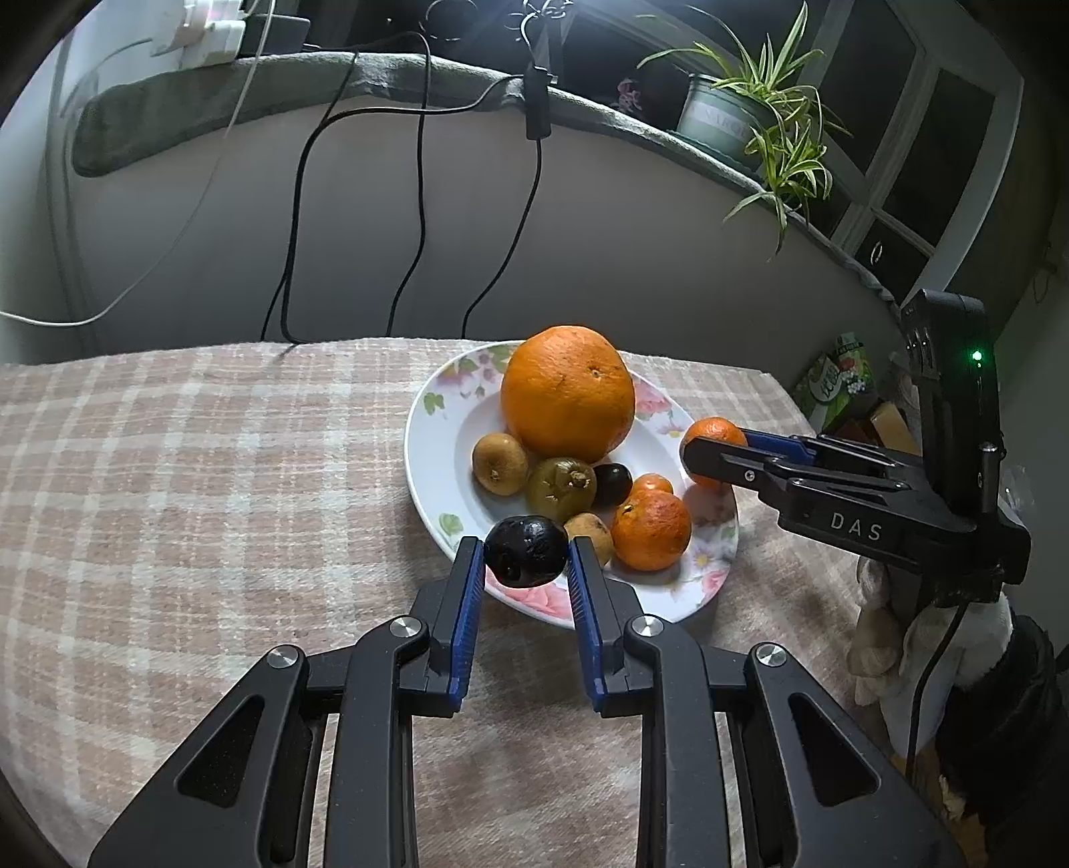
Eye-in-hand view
Question: If a cursor that belongs on the small dark fruit at (525, 549) sat on the potted plant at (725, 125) instead, which way would it be off, right or left?
Answer: right

Question: If the arm must stay on the far side of the small dark fruit at (525, 549) from the potted plant, which side of the small dark fruit at (525, 549) should it be on, right or left?
Answer: left

Question: With a depth crop keeping only points farther than some threshold, which of the potted plant or the small dark fruit at (525, 549) could be kept while the other is removed?
Answer: the potted plant

